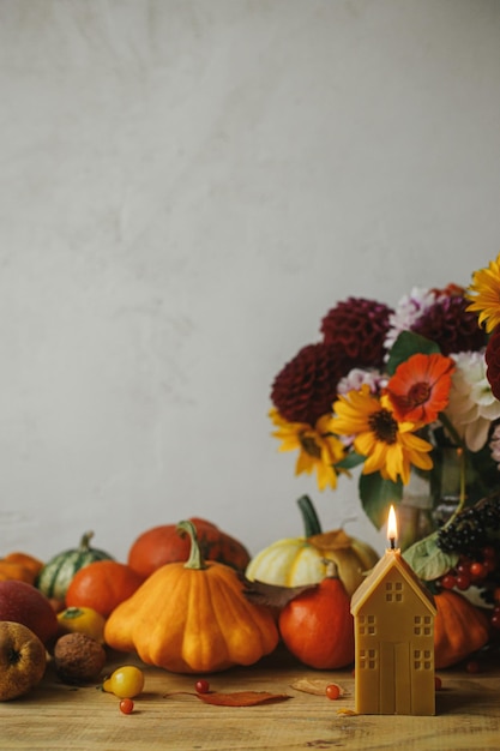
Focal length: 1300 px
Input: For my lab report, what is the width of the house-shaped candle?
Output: 4.8 cm
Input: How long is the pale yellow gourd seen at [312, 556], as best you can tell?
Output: 9.6 cm
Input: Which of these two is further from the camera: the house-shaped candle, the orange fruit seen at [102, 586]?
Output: the orange fruit
